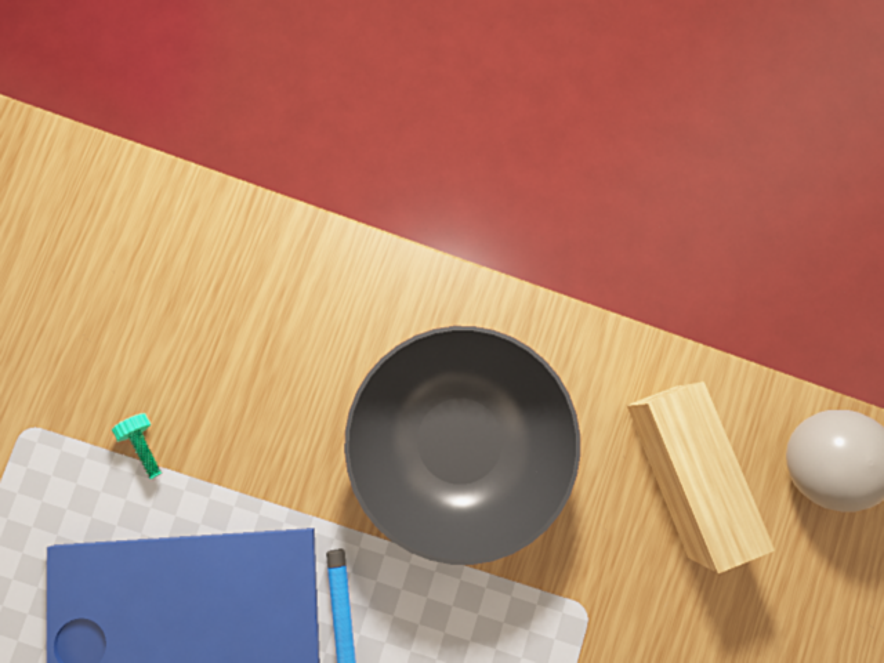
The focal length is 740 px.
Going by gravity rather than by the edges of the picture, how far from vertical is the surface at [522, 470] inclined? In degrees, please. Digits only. 49
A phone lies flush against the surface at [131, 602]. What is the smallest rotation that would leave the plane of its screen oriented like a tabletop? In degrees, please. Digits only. 0
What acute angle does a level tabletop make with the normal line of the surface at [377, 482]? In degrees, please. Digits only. 31
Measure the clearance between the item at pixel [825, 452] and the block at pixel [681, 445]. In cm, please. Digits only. 4
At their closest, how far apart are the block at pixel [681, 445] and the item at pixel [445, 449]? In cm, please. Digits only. 5
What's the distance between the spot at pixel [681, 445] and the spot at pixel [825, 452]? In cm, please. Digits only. 9
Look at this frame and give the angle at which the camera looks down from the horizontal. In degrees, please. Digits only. 83
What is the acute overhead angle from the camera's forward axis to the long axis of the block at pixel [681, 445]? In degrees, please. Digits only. 25
